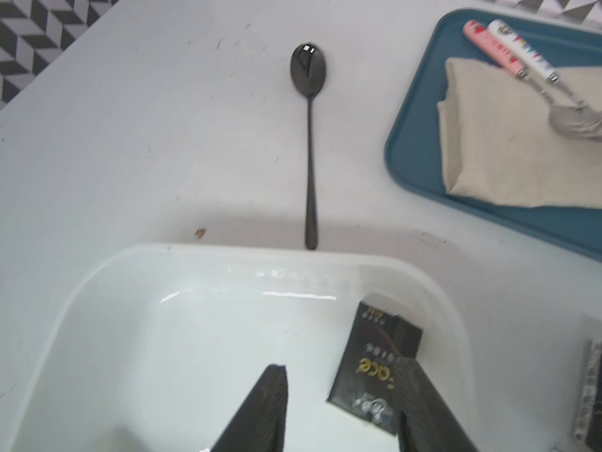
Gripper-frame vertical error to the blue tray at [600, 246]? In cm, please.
The TCP, moving up or down in the gripper's own frame to center on the blue tray at [600, 246], needs to go 3.2 centimetres down.
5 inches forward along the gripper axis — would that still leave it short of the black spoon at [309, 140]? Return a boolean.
true
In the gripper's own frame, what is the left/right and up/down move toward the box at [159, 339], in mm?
To line the gripper up with the box at [159, 339] in its own frame, it should move 128 millimetres left and 100 millimetres down.
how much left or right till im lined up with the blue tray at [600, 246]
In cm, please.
21.1 centimetres right or so.
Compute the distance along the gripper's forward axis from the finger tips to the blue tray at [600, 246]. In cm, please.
About 11.9 centimetres along the axis.
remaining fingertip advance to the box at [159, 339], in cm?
9.3 centimetres from the fingertips.
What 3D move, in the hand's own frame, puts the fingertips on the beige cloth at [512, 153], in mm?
It's 152 millimetres right, 22 millimetres up and 160 millimetres forward in the gripper's frame.
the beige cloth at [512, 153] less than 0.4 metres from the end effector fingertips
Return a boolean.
true
